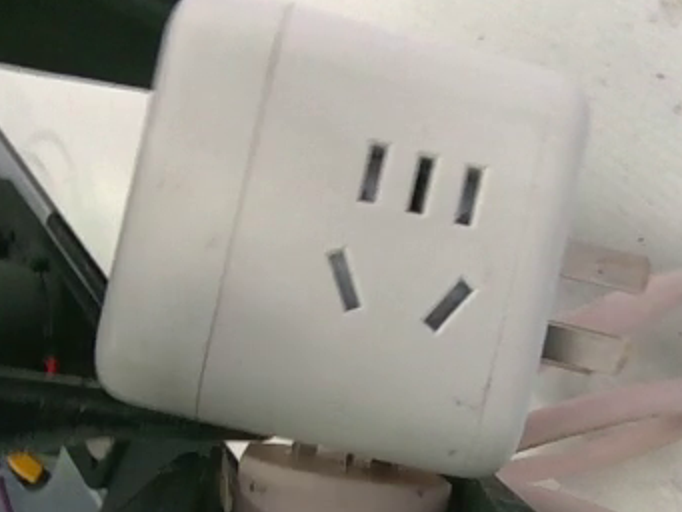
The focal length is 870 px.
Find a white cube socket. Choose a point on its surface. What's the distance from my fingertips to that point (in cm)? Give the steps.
Where the fingertips would meet: at (331, 477), depth ≈ 14.9 cm
White cube socket: at (347, 223), depth ≈ 11.1 cm
Ahead = object depth − fingertip depth = 11.1 − 14.9 = -3.8 cm
Right of the fingertips ≈ 0.3 cm
Down from the fingertips ≈ -3.7 cm
Straight-line distance = √(ahead² + right² + down²) = √((-3.8)² + 0.3² + (-3.7)²) = 5.3 cm
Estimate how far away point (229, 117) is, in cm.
11.1
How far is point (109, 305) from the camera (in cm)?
11.4
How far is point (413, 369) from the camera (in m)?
0.11
